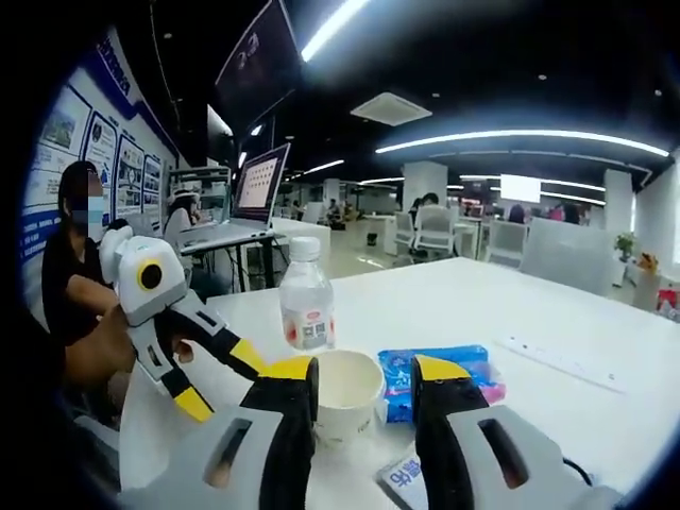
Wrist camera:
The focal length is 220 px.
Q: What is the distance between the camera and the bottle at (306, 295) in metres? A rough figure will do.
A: 0.2
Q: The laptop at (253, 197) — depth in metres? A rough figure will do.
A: 0.6
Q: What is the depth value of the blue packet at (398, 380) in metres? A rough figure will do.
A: 0.2
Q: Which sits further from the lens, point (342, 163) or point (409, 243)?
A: point (342, 163)
